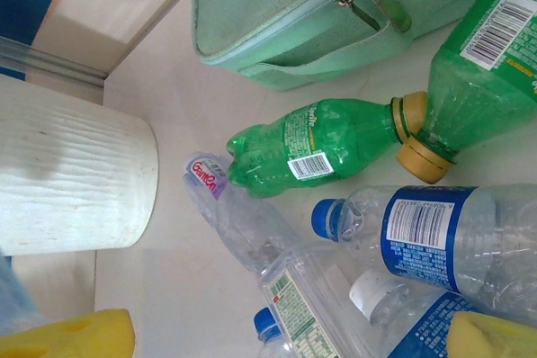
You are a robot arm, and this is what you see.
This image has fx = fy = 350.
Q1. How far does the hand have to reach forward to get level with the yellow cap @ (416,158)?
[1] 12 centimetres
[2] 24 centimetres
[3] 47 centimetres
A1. 1

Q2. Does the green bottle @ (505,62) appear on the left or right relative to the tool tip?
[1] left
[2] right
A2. 2

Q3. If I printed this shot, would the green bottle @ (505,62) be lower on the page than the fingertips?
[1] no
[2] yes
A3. 1

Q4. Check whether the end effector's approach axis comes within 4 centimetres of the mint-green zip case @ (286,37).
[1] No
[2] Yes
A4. 1

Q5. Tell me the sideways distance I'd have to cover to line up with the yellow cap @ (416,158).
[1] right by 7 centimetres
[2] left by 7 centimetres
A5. 1

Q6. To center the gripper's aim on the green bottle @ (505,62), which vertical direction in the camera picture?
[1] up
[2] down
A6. 1

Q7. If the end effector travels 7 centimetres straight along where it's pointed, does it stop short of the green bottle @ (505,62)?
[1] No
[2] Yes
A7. 2

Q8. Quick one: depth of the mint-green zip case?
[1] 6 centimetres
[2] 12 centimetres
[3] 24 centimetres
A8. 3

